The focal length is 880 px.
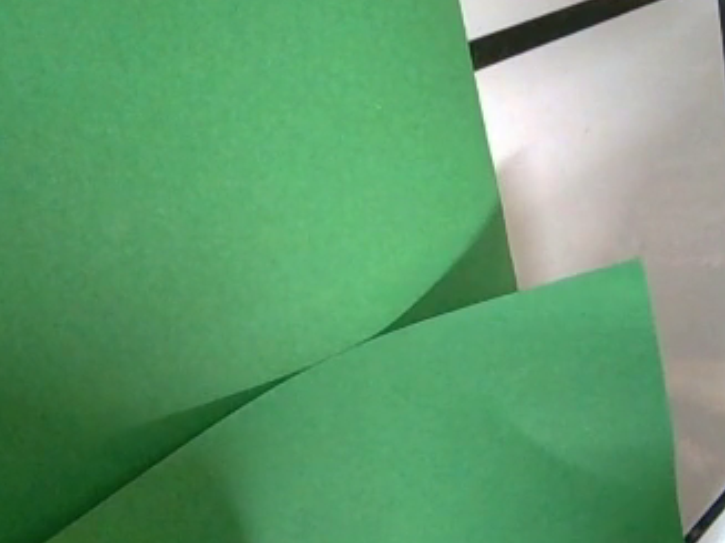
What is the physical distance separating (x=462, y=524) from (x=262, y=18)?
0.067 metres

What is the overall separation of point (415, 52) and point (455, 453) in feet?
0.166

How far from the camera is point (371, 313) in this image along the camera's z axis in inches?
4.23

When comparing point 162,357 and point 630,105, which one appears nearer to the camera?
point 162,357

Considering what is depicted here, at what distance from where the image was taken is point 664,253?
6.30 inches

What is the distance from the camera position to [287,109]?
0.097 meters

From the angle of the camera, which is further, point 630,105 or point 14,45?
point 630,105

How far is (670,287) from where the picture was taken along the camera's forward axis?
0.163m

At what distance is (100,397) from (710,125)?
0.131 m

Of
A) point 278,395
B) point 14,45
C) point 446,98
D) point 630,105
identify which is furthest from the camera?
point 630,105

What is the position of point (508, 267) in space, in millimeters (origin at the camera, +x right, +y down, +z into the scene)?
(20, -1, 127)

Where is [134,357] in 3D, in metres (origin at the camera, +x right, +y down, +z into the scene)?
(-0.022, 0.008, 0.084)

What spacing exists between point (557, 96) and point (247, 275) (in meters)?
0.063

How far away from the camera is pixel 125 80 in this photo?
8.2cm

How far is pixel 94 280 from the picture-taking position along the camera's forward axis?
0.265 feet

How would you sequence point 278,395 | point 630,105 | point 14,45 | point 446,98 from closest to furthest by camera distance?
1. point 14,45
2. point 278,395
3. point 446,98
4. point 630,105

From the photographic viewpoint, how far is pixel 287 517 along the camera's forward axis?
0.316ft

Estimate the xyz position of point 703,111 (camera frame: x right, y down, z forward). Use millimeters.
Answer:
(61, -29, 168)

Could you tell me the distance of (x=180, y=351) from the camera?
0.288 feet

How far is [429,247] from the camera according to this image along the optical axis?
0.376ft

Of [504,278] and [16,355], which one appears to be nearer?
[16,355]

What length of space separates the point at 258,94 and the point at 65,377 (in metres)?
0.036

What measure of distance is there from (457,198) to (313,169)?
0.084 feet
